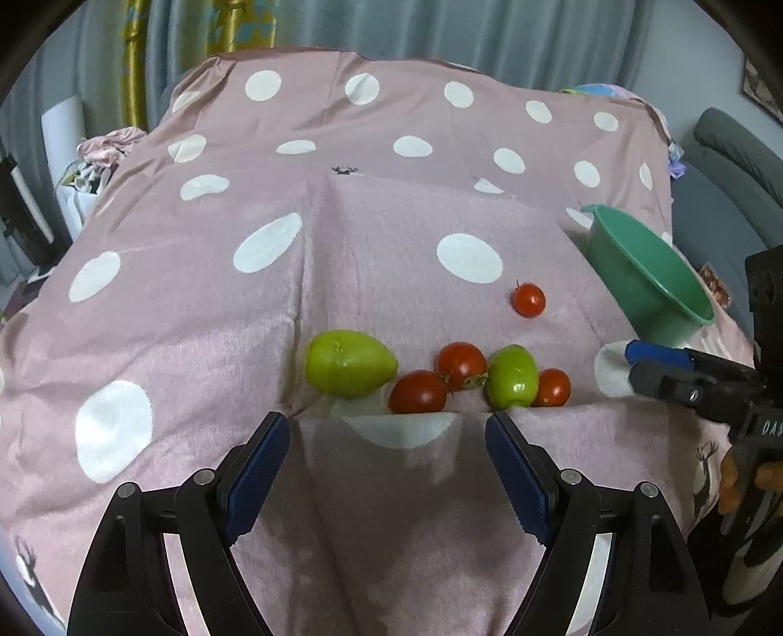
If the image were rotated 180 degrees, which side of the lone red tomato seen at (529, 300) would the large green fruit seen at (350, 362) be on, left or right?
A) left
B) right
B
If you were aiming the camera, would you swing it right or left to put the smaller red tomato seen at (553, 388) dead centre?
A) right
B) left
A
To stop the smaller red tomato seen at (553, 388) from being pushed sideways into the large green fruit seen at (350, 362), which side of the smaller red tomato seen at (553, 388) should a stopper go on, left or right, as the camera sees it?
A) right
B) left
B
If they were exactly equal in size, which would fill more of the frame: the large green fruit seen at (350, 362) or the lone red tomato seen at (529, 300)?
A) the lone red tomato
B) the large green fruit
B
